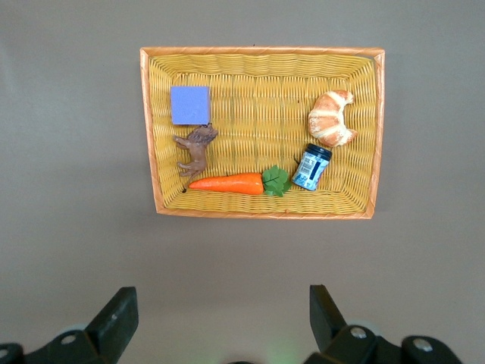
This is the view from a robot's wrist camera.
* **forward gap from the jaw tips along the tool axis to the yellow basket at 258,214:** 35.8 cm.
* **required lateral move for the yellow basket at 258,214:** Right.
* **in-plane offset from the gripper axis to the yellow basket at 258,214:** Right: 4.0 cm, then down: 3.7 cm.
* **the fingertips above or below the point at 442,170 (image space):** Below.
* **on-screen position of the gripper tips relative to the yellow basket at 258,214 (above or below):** Below.
